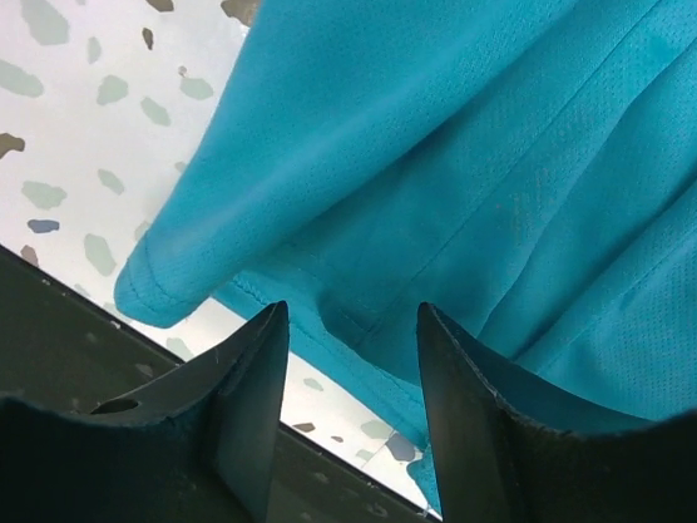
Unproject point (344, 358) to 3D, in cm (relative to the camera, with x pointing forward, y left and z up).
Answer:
(18.2, 0.2, -3.5)

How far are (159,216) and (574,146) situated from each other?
123 millimetres

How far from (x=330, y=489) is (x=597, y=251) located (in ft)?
0.515

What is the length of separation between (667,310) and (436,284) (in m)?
0.069

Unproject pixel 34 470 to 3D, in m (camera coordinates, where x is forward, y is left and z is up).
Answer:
(0.038, 0.024, -0.016)

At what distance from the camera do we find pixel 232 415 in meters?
0.083

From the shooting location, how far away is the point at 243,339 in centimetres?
11.2

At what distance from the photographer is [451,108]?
0.115 m

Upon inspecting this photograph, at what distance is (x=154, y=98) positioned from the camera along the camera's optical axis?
164 millimetres

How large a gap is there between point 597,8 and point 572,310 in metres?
0.083

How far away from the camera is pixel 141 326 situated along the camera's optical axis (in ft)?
0.700

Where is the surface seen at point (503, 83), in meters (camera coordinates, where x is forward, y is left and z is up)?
(0.121, -0.039, 0.044)

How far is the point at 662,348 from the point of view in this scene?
0.149 m

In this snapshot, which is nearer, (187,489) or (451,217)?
(187,489)

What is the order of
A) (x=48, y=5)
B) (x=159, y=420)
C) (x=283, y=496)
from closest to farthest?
(x=159, y=420) → (x=48, y=5) → (x=283, y=496)

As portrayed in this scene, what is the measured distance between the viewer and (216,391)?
0.269 ft

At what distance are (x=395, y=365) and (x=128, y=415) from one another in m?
0.110

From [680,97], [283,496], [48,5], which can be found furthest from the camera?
[283,496]

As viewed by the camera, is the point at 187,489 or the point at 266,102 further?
the point at 266,102

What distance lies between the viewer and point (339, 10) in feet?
0.409

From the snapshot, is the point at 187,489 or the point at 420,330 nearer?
the point at 187,489

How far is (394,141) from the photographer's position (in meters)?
0.119

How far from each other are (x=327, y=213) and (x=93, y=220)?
0.103 meters
